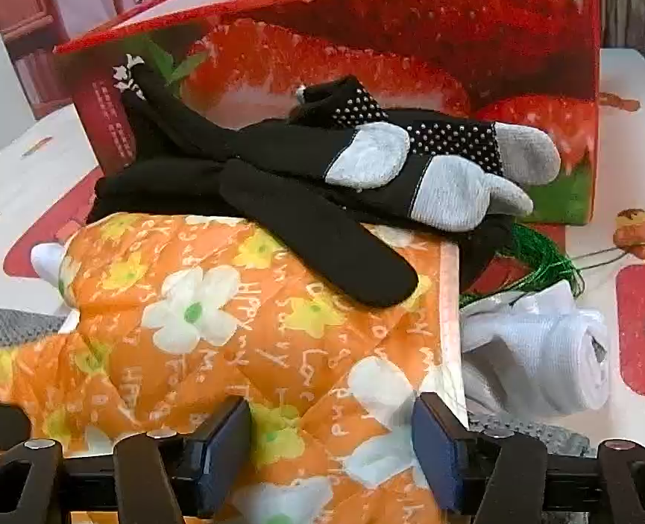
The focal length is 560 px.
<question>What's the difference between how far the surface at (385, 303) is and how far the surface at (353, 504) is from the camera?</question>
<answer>Roughly 3.9 cm</answer>
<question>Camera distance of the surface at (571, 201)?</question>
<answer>Roughly 26.0 cm</answer>
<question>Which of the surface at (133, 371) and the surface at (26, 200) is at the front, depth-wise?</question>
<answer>The surface at (133, 371)</answer>
